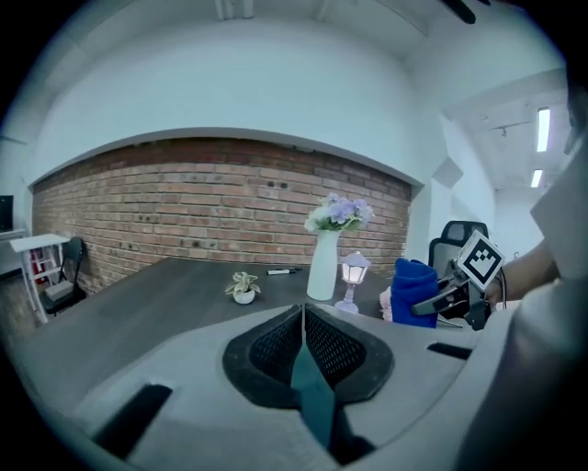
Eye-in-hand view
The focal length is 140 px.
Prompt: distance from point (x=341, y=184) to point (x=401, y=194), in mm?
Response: 582 millimetres

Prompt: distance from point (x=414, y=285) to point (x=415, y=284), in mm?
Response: 3 millimetres

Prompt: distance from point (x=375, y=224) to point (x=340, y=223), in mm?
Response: 666 millimetres

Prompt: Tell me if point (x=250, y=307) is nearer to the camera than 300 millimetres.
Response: no

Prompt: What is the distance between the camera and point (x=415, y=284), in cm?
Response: 20.3 centimetres

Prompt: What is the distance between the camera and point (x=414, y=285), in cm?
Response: 20.5 centimetres

